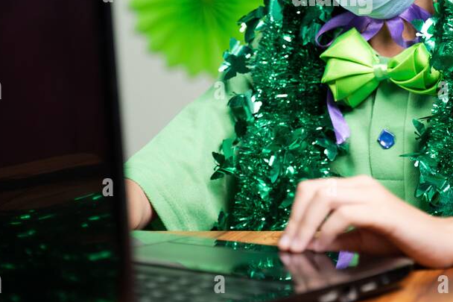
The green tinsel garland at (302,111) is more remote from the camera than the laptop keyboard at (197,291) by 0.47 metres.
The actual distance between the green tinsel garland at (302,111) and the laptop keyboard at (197,291) is close to 0.48 metres.
The green bow tie at (374,68) has a depth from the camera of 1.39 metres.
Checking pixel (445,193) against pixel (14,190), the one with less depth is pixel (14,190).
Pixel (115,259) sits 0.92 metres from the camera.
The actual distance between the green bow tie at (374,68) and pixel (14,190) is close to 0.51 metres.
